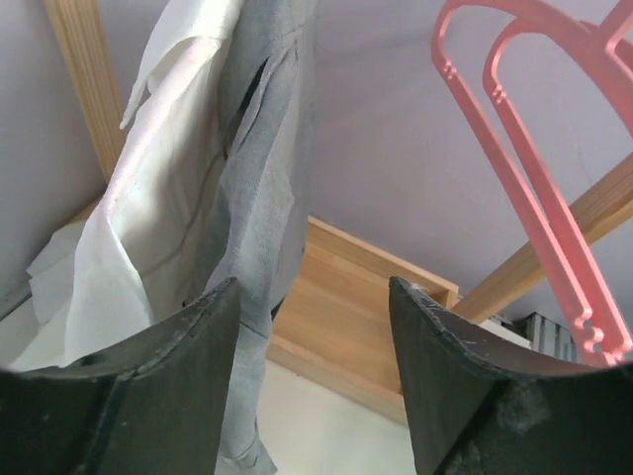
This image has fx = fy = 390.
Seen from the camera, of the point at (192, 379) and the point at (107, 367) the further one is the point at (192, 379).
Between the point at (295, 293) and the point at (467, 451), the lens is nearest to the point at (467, 451).
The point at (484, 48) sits 18.5 inches from the camera.
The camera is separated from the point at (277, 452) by 18.7 inches.
